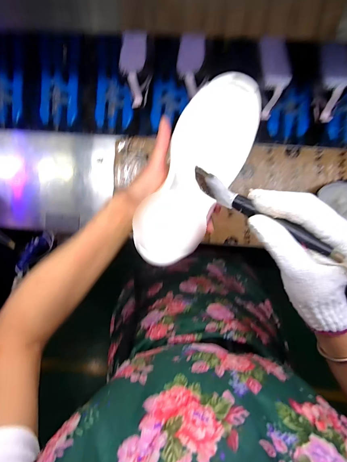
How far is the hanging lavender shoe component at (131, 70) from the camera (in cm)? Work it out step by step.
Edge pixels: (137, 31), (133, 109)
True size: about 16.6 cm
Apparent size = sqrt((137 - 133)^2 + (109 - 31)^2) = 78 px
Focal length: about 270 px
Depth = focal length * true size / apparent size = 270 * 16.6 / 78 = 57.5 cm
